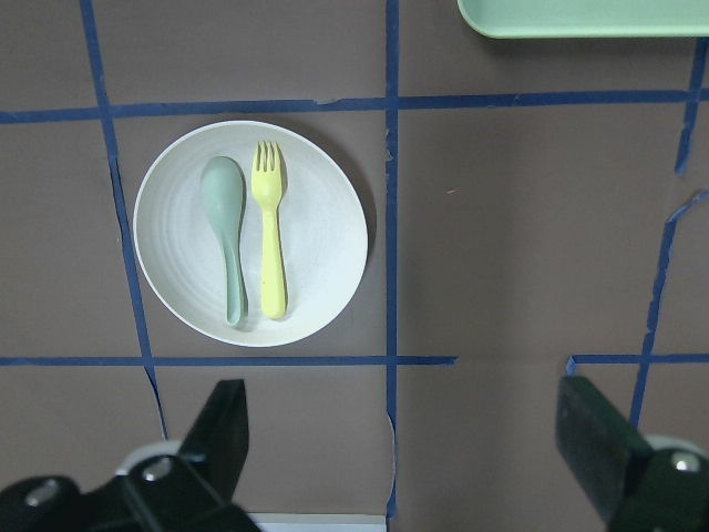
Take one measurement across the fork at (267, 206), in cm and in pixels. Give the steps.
Real size ≈ 15.5 cm
Edges: (266, 142), (271, 318)
Size in pixels = √((271 - 266)² + (318 - 142)²) = 176 px
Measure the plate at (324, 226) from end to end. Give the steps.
Real size ≈ 19.7 cm
Edges: (143, 180), (356, 287)
Size in pixels = √((356 - 143)² + (287 - 180)²) = 238 px
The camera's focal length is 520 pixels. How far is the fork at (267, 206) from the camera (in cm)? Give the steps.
Distance from the camera = focal length · real size / size in pixels = 520 · 15.5 / 176 = 45.8 cm
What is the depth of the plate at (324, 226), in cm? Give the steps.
Distance from the camera = focal length · real size / size in pixels = 520 · 19.7 / 238 = 43.0 cm
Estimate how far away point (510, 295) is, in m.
0.469
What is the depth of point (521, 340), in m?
0.483
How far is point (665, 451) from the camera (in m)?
0.105
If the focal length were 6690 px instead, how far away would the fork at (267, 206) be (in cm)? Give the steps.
Distance from the camera = focal length · real size / size in pixels = 6690 · 15.5 / 176 = 589.2 cm
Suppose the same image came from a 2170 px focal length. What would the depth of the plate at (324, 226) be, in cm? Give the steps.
Distance from the camera = focal length · real size / size in pixels = 2170 · 19.7 / 238 = 179.6 cm
